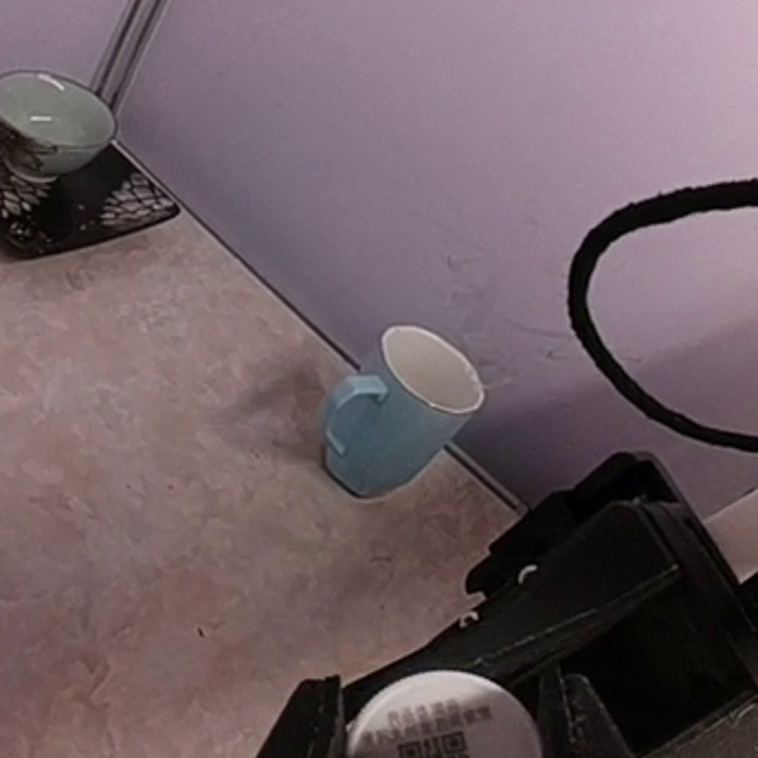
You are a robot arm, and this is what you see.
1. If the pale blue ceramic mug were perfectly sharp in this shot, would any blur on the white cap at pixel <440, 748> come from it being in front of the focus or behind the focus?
In front of the focus
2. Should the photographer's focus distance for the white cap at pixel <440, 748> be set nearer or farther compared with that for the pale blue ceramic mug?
Nearer
